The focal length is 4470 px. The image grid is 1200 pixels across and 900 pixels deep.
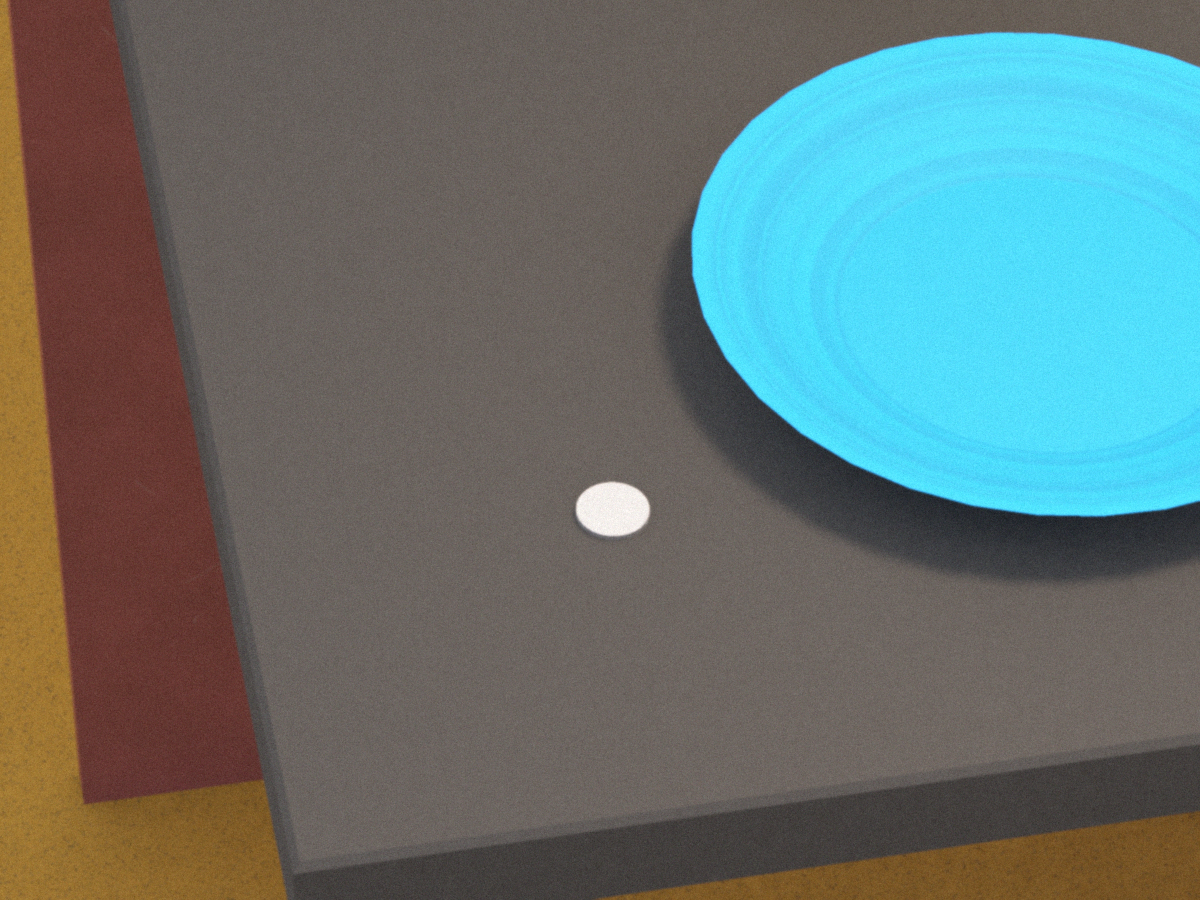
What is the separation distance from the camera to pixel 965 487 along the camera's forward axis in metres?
1.123

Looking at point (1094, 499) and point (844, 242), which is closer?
point (1094, 499)

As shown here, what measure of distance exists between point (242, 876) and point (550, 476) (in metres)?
1.003

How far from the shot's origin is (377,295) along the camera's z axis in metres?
1.197

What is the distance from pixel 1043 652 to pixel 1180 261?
0.147m

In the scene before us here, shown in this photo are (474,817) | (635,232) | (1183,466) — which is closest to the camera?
(474,817)

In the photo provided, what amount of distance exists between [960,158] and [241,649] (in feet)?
0.824

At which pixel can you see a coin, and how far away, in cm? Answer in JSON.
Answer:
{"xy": [612, 511], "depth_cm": 114.0}

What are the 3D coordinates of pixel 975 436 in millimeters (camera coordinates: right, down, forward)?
(97, -4, 1159)

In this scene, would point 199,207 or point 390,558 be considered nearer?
point 390,558

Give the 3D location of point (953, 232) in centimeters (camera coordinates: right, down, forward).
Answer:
(9.6, -5.9, 121.4)

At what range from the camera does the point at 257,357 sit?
3.869 feet

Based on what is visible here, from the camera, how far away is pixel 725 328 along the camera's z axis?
1160mm

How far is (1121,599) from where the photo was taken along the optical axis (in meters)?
1.125

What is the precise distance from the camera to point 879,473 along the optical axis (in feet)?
3.684

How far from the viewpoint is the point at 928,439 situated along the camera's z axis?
45.34 inches

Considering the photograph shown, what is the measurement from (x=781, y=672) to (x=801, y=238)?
0.149 metres

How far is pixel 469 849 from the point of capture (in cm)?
106.6
